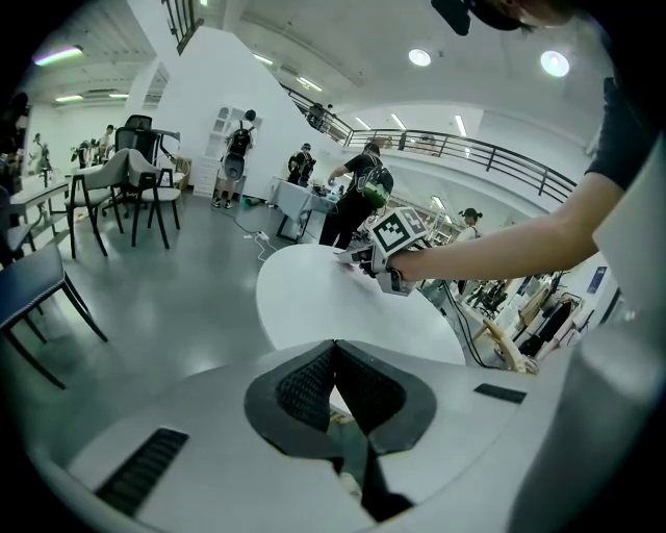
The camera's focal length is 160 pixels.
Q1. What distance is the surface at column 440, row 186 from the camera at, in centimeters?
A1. Around 386.0 centimeters.

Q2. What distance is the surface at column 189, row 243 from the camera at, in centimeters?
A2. Around 126.8 centimeters.

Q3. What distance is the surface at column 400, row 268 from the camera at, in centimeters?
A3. Around 29.5 centimeters.

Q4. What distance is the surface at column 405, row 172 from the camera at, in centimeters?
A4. Around 425.5 centimeters.

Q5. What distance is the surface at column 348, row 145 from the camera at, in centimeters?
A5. Around 585.6 centimeters.

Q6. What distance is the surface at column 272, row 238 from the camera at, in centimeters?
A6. Around 214.6 centimeters.

